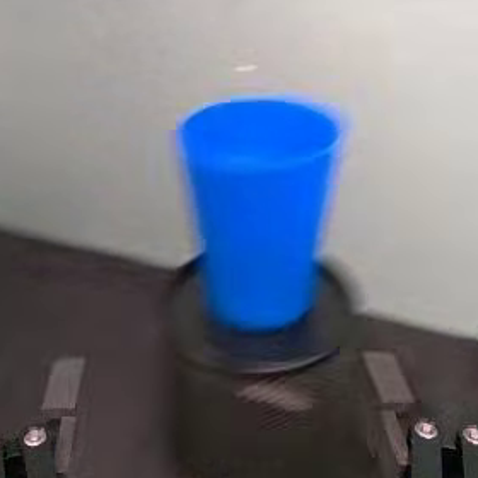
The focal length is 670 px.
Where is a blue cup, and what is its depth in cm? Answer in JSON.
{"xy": [291, 135], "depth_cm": 28.4}
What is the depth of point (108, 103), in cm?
79.3
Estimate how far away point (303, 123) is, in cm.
27.9
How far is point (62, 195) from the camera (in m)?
0.895
